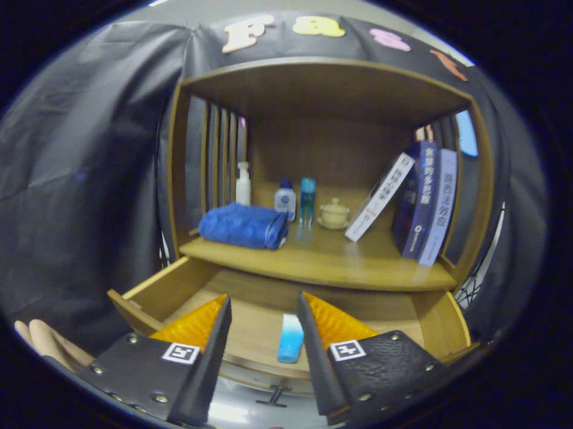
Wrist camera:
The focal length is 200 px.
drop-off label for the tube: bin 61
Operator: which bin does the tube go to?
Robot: bin 61
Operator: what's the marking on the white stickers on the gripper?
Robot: They have a black-and-white square marker pattern printed on them.
Operator: From the small blue-and-white tube @ column 290, row 338, how far is the lidded cup @ column 334, row 213 (inches)?
Robot: about 13.7 inches
Operator: Give the depth of the wooden drawer @ column 160, row 290 relative to the camera. (in inches)
Robot: about 10.1 inches
Operator: Which is nearer in depth, the surface at column 104, row 204 or the small blue-and-white tube @ column 290, row 338?
Robot: the small blue-and-white tube @ column 290, row 338
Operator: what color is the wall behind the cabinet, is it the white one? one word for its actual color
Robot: Black
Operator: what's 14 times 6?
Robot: 84
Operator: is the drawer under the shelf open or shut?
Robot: open
